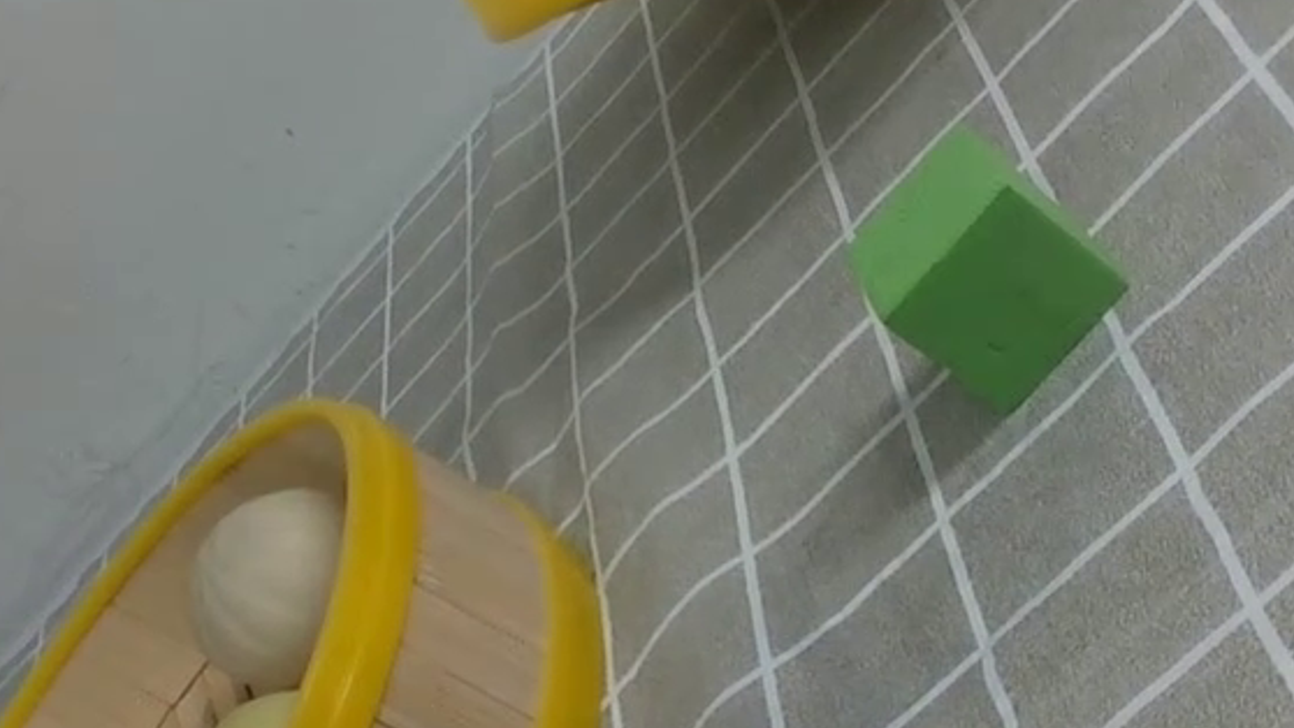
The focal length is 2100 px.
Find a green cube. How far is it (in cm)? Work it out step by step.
Location: (993, 286)
Endpoints: (892, 193), (1066, 353)
Size in the image = sqrt((1066 - 892)^2 + (353 - 193)^2) = 236 px
Physical size: about 4.6 cm
Depth = focal length * physical size / size in the image = 2100 * 4.6 / 236 = 40.9 cm
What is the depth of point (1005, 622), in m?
0.368
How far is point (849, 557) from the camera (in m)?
0.421
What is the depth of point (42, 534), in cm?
88.4
